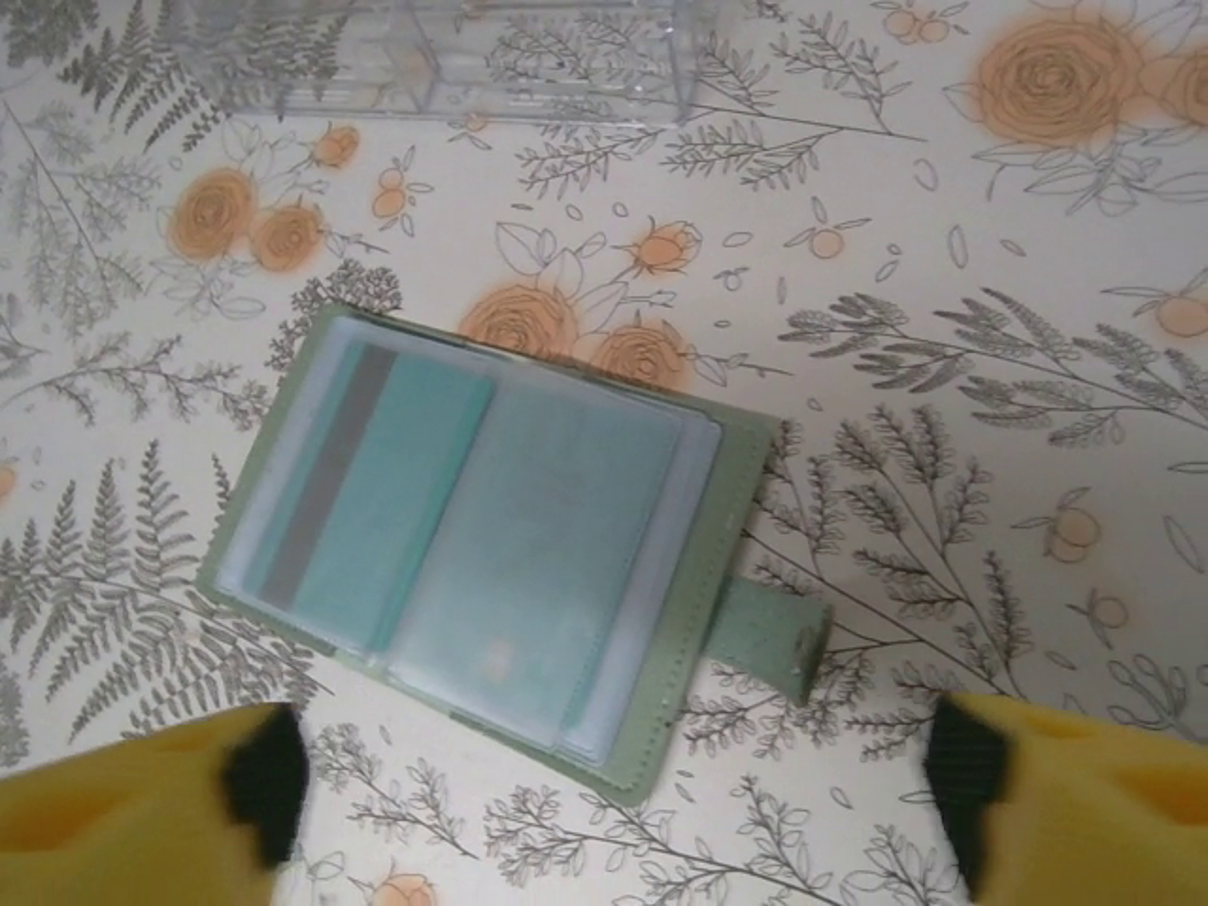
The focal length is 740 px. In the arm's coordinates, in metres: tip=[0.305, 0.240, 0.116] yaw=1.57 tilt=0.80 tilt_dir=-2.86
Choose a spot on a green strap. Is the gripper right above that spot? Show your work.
Green strap: at (769, 633)
Going straight down, the gripper lands at: (727, 713)
Error right in the picture: about 0.012 m
Error up in the picture: about 0.019 m
Picture right, in the arm's axes = (cos(yaw), sin(yaw)) = (cos(1.57), sin(1.57)) = (0.001, 1.000)
Picture up, in the arm's axes = (-sin(yaw), cos(yaw)) = (-1.000, 0.001)
Move = error right * picture right + error up * picture up = 0.012 * (0.001, 1.000) + 0.019 * (-1.000, 0.001) = (-0.019, 0.012) m
New position = tip + move = (0.305, 0.240) + (-0.019, 0.012) = (0.286, 0.252) m
Length of the move = sqrt((-0.019)^2 + 0.012^2) = 0.022 m
Lined up (within 0.02 m)? 0.022 >= 0.02, so no
